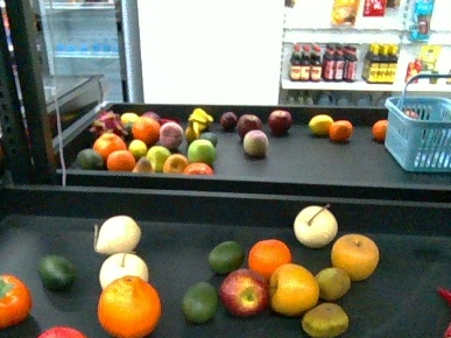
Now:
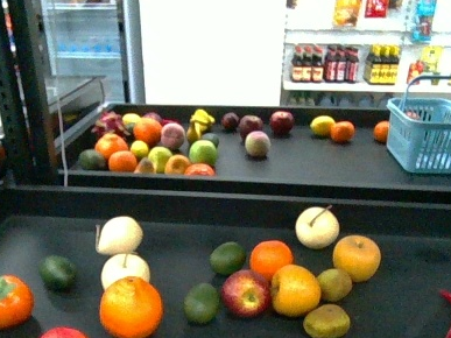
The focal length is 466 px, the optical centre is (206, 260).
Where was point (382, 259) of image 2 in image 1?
[381, 257]
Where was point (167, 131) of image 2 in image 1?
[165, 130]
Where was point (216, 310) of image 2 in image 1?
[214, 309]
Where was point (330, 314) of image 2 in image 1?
[328, 312]
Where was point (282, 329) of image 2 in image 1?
[280, 328]
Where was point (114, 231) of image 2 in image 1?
[113, 230]
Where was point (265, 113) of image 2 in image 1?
[263, 112]
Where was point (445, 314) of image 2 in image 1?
[443, 312]
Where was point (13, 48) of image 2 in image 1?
[11, 47]
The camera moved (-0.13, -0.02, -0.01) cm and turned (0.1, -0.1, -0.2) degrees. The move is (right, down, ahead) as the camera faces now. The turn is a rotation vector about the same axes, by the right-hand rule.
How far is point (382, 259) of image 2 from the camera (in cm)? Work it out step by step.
Match in image 1: (381, 257)
Lens distortion: small
Without the rotation = (381, 257) rotated by (-0.1, 0.1, 0.2) degrees = (382, 258)
Parallax in y = 258 - 259 = -1 px, too small to triangulate
Estimated depth: about 100.8 cm
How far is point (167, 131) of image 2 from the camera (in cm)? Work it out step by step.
Match in image 1: (165, 130)
Lens distortion: small
Without the rotation = (165, 130) rotated by (-0.1, 0.1, 0.2) degrees = (166, 131)
Parallax in x = 166 - 167 = -1 px, too small to triangulate
Estimated depth: about 168.8 cm
